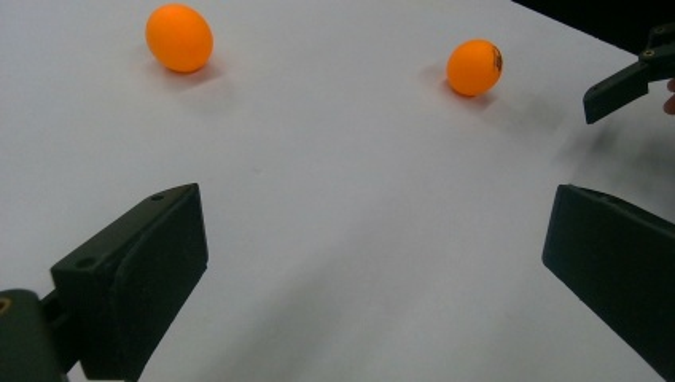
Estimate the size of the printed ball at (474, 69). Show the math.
True size: about 4.1 cm
Edge pixels: (474, 38), (474, 96)
Size in the image = 96 - 38 = 58 px
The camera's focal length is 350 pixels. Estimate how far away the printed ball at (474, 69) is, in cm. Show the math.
Depth = focal length * true size / size in the image = 350 * 4.1 / 58 = 24.7 cm
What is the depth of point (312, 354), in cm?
14.1
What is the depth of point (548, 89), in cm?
29.8
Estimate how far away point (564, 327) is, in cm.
16.6
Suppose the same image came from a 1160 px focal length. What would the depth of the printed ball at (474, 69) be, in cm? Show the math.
Depth = focal length * true size / size in the image = 1160 * 4.1 / 58 = 82.0 cm
